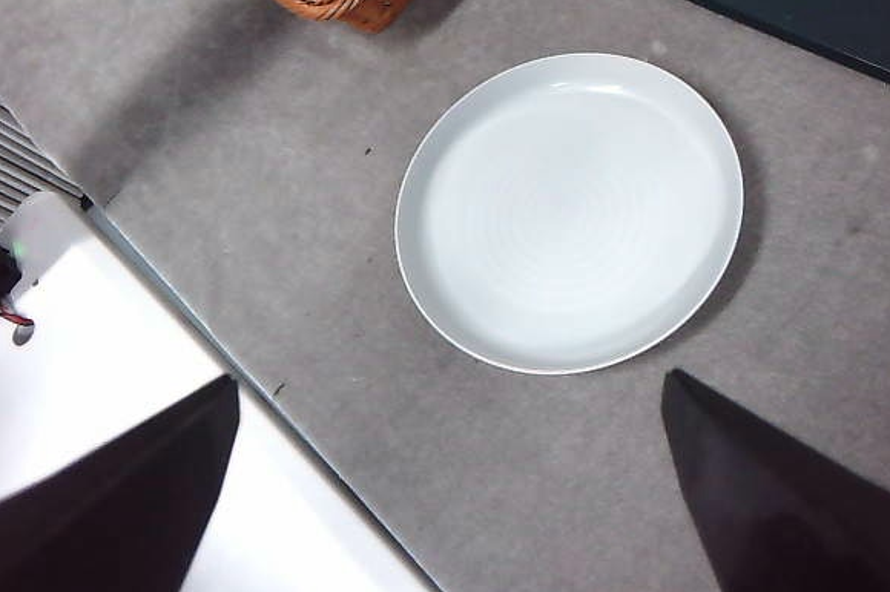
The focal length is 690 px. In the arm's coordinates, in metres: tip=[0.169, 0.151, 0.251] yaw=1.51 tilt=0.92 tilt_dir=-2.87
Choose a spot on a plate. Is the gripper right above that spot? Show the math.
Plate: pixel (568, 213)
Where the gripper would land: (647, 518)
Gap right in the image: about -0.021 m
Gap up in the image: about 0.153 m
Image right, in the arm's axes = (cos(yaw), sin(yaw)) = (cos(1.51), sin(1.51)) = (0.061, 0.998)
Image up, in the arm's axes = (-sin(yaw), cos(yaw)) = (-0.998, 0.061)
Move = gap right * image right + gap up * image up = -0.021 * (0.061, 0.998) + 0.153 * (-0.998, 0.061) = (-0.154, -0.012) m
New position = tip + move = (0.169, 0.151) + (-0.154, -0.012) = (0.015, 0.139) m
Distance to move = sqrt((-0.154)^2 + (-0.012)^2) = 0.154 m
Lined up (within 0.02 m)? 0.154 >= 0.02, so no
